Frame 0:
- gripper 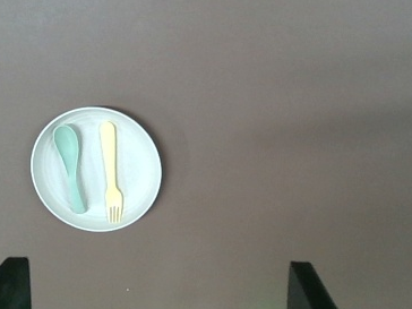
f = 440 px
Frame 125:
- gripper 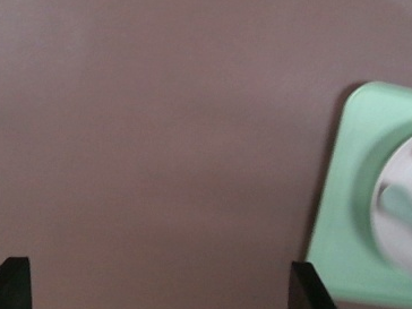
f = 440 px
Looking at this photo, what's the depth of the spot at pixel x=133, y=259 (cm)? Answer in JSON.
{"answer_cm": 51.8}
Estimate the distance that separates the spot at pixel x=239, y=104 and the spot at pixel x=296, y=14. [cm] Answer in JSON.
{"answer_cm": 12.2}
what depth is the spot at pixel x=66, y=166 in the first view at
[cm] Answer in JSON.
{"answer_cm": 67.1}
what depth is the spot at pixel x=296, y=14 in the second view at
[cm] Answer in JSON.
{"answer_cm": 49.5}
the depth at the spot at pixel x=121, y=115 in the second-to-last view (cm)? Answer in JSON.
{"answer_cm": 65.5}
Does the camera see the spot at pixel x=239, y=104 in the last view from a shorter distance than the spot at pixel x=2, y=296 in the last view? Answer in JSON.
{"answer": false}
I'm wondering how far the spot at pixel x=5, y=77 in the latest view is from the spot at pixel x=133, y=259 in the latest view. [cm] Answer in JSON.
{"answer_cm": 25.0}
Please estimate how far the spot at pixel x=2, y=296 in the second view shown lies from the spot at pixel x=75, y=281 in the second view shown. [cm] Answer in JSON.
{"answer_cm": 40.4}
